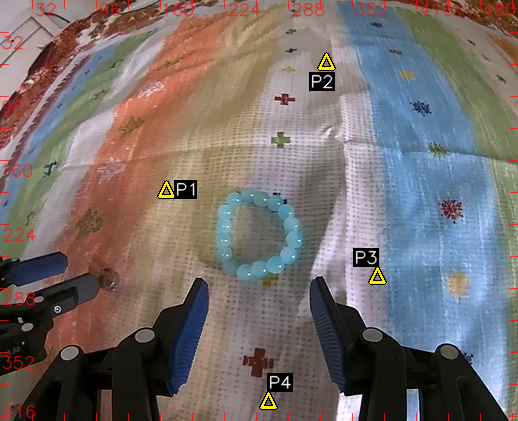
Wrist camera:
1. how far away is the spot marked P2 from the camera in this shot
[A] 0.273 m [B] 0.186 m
A
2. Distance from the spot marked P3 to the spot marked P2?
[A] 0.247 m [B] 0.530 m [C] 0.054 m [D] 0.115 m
A
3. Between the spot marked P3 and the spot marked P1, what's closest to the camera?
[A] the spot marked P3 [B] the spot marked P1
A
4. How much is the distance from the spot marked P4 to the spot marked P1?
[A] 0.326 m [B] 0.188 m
B
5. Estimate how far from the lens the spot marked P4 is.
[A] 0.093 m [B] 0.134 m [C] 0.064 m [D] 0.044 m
B
